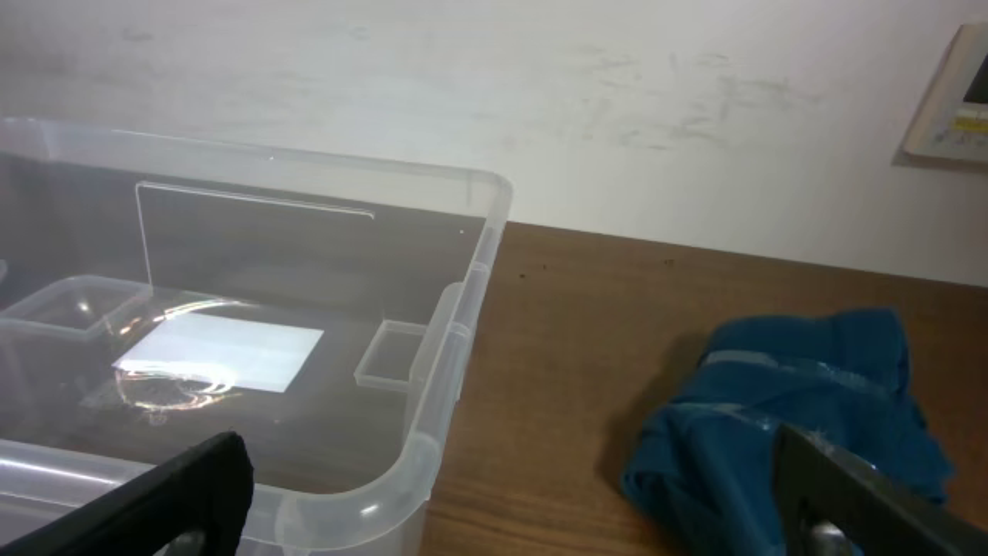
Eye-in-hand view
Input: How far must the end effector move forward until its tips are level with the dark garment at (x=811, y=372)? Tell me briefly.
Output: It's 182 millimeters.
Input: you're the gripper. is the container at (x=244, y=283) less than 800 millimeters from your fingertips?
Output: Yes
Input: How far do I need to slide sideways to line up with the dark garment at (x=811, y=372)? Tell me briefly.
Output: 195 millimeters to the right, roughly.
